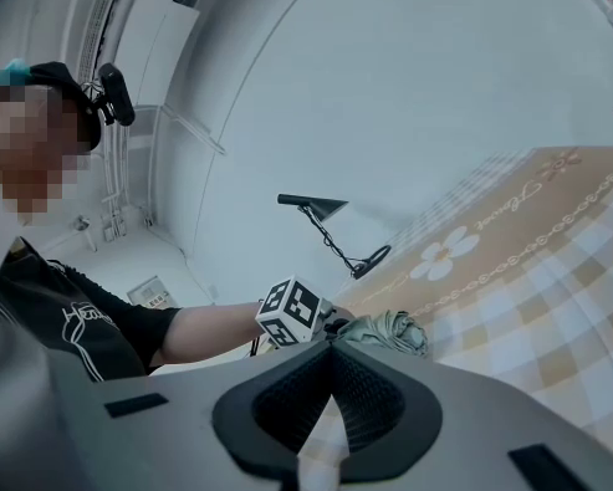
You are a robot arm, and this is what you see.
What distance is the surface at <193, 295> from the camera at?
Looking through the camera, the surface at <193, 295> is about 2.32 meters away.
Along the viewing direction, how far away is the surface at <204, 95>?
The camera sees the surface at <204, 95> at a depth of 1.26 meters.
camera to the surface at <239, 178> distance pls
The camera is separated from the surface at <239, 178> by 1.39 meters.
What's the distance to the surface at <425, 215> from the camera position?
The surface at <425, 215> lies at roughly 0.70 meters from the camera.
If you stretched a string from the surface at <425, 215> straight to the surface at <204, 95>, how long would it be?
The segment joining the surface at <425, 215> and the surface at <204, 95> has a length of 1.87 meters.
Tell me the distance from the camera to the surface at <294, 204>.
The distance from the camera to the surface at <294, 204> is 0.84 meters.
